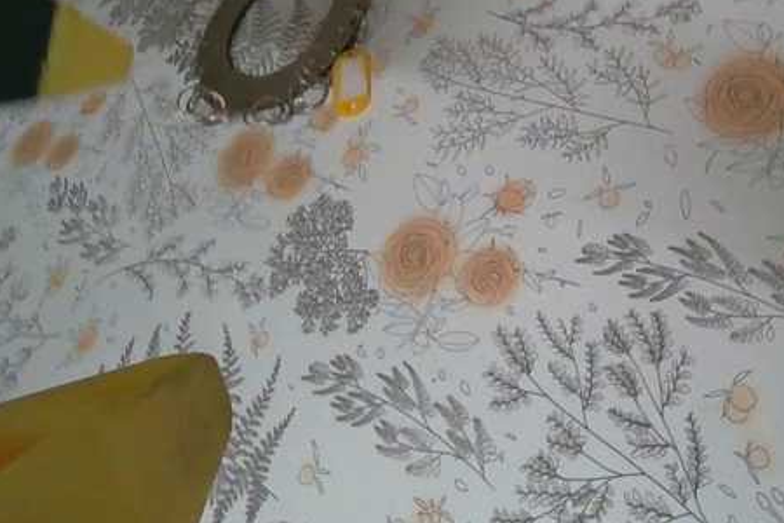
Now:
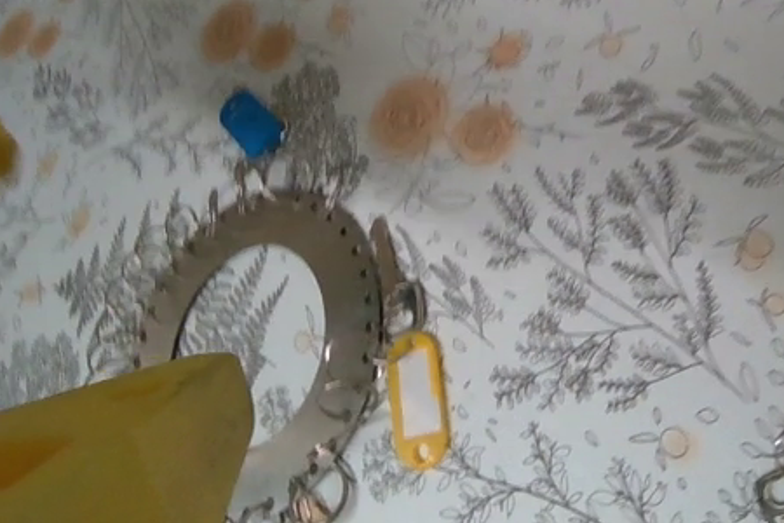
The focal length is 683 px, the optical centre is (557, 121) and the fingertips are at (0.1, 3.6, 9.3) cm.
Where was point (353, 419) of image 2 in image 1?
out of view
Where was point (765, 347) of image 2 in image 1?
[750, 500]
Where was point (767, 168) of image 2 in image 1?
[751, 324]
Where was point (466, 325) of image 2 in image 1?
[468, 465]
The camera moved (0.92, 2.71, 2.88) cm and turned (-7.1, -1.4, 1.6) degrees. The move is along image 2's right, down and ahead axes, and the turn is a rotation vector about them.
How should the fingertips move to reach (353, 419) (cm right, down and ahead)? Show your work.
In image 1: out of view, so can't triangulate
Estimated depth ≈ 26.0 cm
Right of the camera = (x - centre x) · depth / focal length = (353 - 557) · 26.0 / 683 = -7.8 cm
Down from the camera = (y - centre y) · depth / focal length = (419 - 121) · 26.0 / 683 = 11.3 cm
From the fingertips = (right, down, depth) - fingertips = (-7.8, 11.3, 26.0) - (0.1, 3.6, 9.3) = (-7.9, 7.7, 16.7) cm
Between the fingers? no
